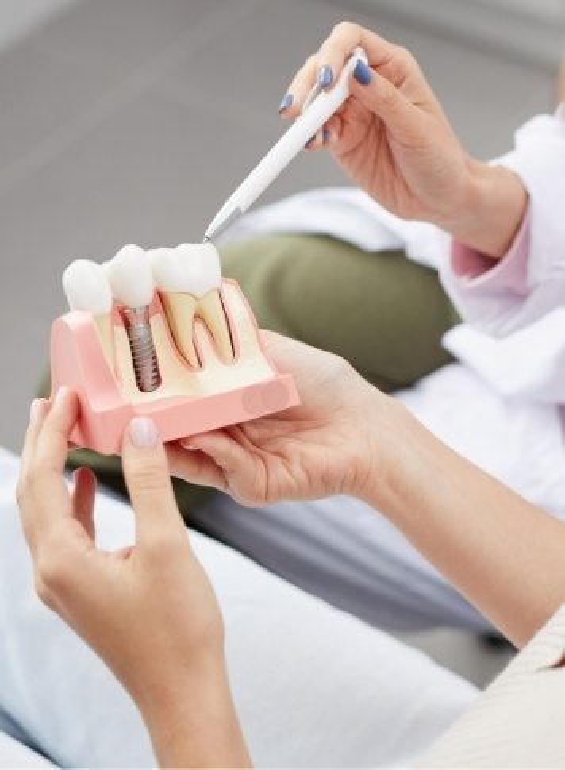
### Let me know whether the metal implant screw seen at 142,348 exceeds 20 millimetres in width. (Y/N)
N

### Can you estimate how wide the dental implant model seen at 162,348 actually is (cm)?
about 9.9 centimetres

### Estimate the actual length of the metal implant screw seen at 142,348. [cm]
about 3.5 centimetres

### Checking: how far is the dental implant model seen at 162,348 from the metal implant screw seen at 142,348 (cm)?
about 1.3 centimetres

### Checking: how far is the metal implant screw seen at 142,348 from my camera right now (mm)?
about 825 millimetres

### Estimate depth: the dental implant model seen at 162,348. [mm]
about 836 millimetres

